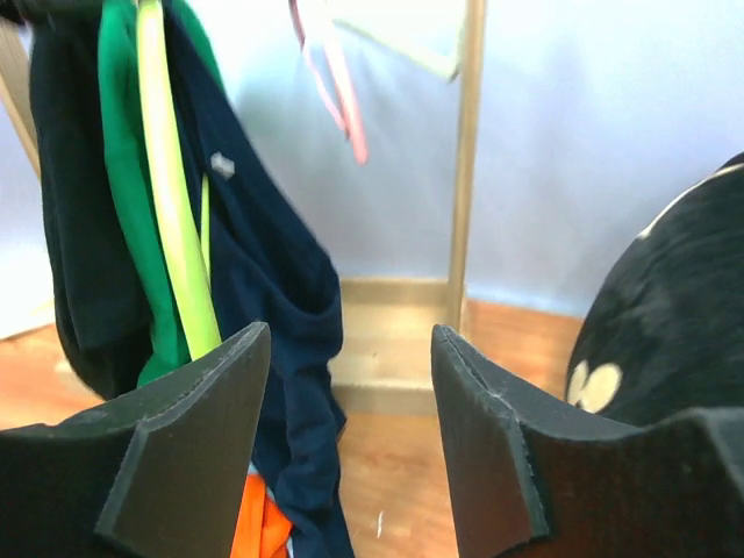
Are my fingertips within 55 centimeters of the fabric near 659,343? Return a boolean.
True
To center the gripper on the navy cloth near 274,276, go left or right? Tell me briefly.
Left!
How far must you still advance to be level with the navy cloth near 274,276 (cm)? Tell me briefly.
About 13.6 centimeters.
